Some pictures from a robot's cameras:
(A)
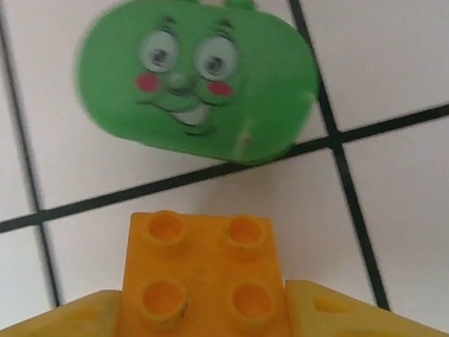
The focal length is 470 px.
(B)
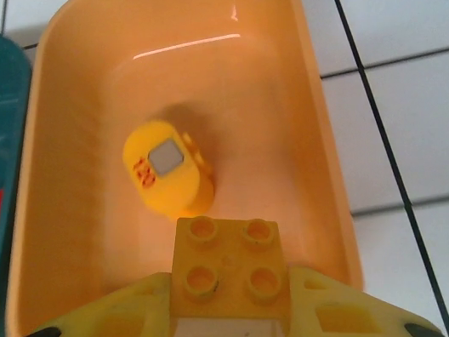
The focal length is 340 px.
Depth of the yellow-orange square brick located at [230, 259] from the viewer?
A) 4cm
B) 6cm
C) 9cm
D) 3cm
C
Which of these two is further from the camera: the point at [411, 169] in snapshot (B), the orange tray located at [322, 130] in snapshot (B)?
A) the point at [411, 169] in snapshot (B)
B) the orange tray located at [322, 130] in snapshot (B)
A
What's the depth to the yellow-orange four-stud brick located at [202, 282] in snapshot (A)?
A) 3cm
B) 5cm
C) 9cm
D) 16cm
C
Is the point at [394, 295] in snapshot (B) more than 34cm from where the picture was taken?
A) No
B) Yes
A
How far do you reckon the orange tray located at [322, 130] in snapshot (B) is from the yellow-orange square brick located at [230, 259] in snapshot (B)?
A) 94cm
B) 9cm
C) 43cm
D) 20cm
B
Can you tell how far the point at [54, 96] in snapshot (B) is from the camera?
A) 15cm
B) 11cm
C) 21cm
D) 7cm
C
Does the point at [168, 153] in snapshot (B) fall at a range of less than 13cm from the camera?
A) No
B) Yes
A
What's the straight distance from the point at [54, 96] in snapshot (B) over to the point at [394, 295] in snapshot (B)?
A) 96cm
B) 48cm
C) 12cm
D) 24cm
D
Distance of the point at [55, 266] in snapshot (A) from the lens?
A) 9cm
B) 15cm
B
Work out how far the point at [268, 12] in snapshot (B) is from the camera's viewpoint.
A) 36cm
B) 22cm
B
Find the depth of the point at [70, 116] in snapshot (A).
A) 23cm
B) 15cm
B
